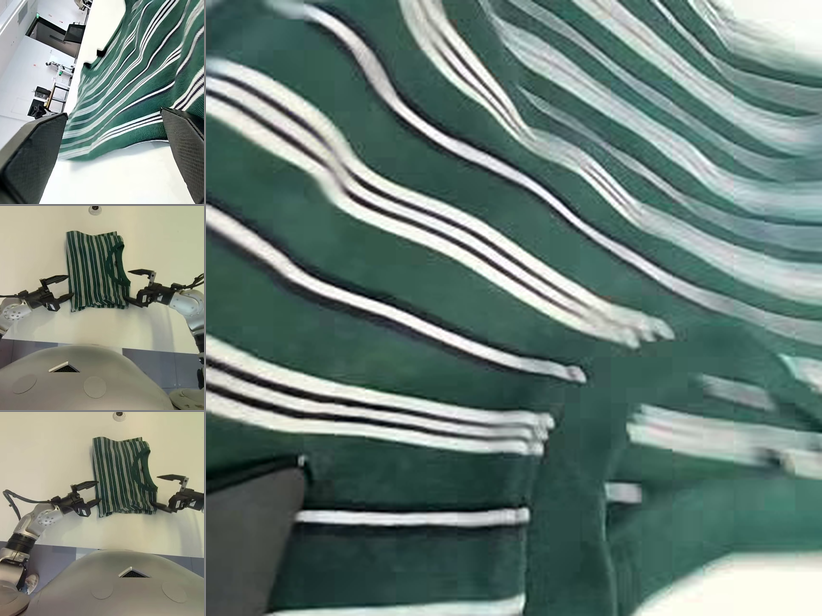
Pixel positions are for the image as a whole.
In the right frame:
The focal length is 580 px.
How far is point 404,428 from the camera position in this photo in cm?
10.8

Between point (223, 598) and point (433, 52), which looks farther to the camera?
point (433, 52)

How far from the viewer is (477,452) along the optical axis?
11.3 centimetres

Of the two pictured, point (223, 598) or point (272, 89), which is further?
point (272, 89)

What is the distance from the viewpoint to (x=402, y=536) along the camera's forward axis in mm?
101

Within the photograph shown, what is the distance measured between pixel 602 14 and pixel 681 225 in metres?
0.073

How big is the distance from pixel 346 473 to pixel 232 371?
0.024 metres

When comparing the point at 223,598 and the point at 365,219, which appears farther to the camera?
the point at 365,219

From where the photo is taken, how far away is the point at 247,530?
0.267ft

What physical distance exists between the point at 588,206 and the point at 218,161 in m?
0.089

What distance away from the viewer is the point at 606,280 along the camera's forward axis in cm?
15.5

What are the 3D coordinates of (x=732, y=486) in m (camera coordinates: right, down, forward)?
(0.062, 0.050, 0.153)

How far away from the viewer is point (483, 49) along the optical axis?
0.154 metres

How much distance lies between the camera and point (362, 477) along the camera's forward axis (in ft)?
0.336

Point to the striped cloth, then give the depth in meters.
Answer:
(477,242), 0.130 meters

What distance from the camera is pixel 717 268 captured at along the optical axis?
0.654 feet

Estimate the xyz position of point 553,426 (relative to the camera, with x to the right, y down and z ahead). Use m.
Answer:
(0.009, 0.026, 0.125)
